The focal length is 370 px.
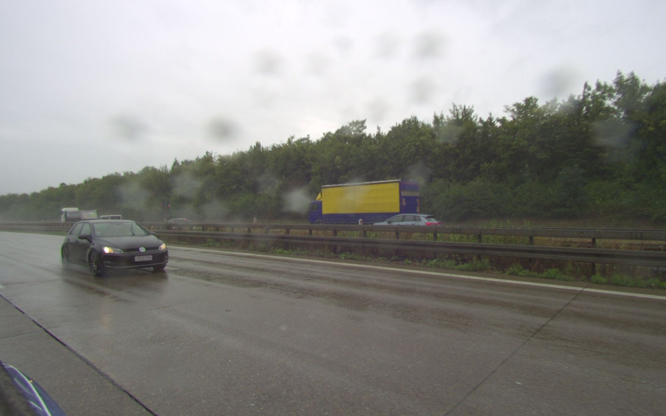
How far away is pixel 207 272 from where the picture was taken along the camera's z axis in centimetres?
1052

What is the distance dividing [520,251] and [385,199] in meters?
17.2

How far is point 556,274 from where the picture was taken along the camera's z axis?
860 cm

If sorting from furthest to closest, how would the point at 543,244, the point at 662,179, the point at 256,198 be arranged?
the point at 256,198 → the point at 662,179 → the point at 543,244

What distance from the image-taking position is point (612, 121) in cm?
2948

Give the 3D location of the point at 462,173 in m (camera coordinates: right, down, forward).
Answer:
(13.35, -3.44, 38.39)

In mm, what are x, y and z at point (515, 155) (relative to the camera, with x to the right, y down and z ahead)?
(16795, -4689, 34419)

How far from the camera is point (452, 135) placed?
38750mm

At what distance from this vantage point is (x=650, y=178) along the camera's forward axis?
92.1 ft

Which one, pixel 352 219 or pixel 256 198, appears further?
pixel 256 198

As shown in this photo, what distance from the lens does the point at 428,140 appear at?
4066 centimetres

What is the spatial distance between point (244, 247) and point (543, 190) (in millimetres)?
26395

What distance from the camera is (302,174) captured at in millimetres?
52295

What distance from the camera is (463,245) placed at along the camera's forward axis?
10273 mm

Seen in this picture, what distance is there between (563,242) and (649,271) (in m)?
1.85

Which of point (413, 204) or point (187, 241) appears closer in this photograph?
point (187, 241)

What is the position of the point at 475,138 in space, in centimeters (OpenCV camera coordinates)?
(1403, -669, 3692)

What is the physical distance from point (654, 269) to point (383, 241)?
6638 millimetres

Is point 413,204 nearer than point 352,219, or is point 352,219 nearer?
point 413,204

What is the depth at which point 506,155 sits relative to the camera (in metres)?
33.8

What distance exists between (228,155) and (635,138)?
57.8 meters

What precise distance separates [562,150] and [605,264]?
92.7 feet

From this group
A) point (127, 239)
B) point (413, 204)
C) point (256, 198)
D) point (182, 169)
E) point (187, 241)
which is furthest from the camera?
point (182, 169)
